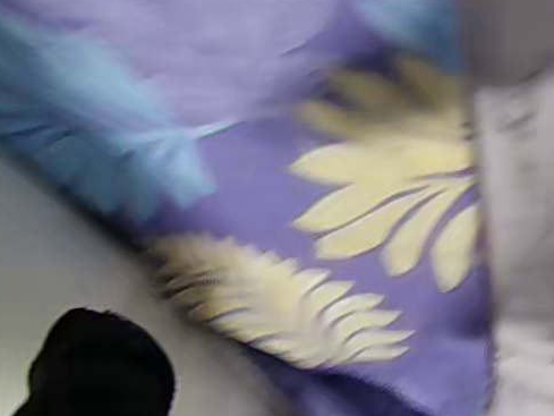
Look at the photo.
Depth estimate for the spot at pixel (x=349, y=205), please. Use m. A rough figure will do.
0.16 metres.

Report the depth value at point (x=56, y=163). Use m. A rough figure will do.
0.19 metres.

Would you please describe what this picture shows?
The picture shows a close, slightly blurry view of purple fabric with pale yellow and blue leaf patterns, with a dark rounded object at the lower left and greyish surfaces on either side.

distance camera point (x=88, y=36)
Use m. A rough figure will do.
0.15 metres.

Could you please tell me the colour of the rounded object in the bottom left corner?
It is black.

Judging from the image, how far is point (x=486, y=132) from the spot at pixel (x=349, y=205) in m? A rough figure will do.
0.05 metres.

